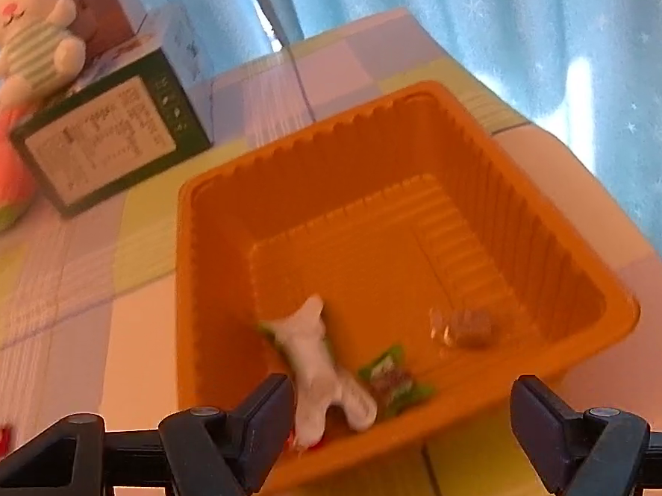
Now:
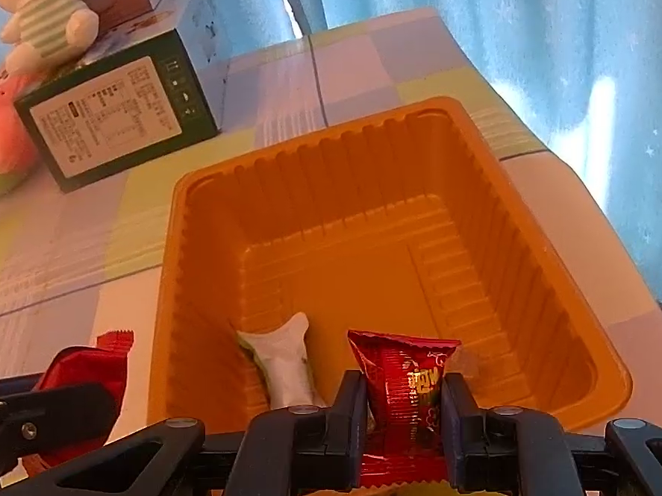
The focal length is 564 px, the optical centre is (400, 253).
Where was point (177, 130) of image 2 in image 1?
[171, 146]
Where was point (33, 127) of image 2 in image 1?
[29, 158]
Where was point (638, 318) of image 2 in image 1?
[642, 258]
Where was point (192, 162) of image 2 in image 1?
[191, 170]
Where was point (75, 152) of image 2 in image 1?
[73, 179]
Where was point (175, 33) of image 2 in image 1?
[160, 52]
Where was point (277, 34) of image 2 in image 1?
[256, 49]
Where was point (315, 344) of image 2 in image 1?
[332, 321]
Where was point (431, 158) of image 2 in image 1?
[421, 140]
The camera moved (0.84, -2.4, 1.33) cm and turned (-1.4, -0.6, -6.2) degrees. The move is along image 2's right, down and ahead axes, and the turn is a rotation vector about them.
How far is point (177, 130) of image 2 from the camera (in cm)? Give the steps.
In image 1: (171, 146)
Lens distortion: too large to triangulate
Estimated depth ≈ 53.9 cm
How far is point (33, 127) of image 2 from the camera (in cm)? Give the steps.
In image 1: (29, 158)
Lens distortion: too large to triangulate
Estimated depth ≈ 49.2 cm
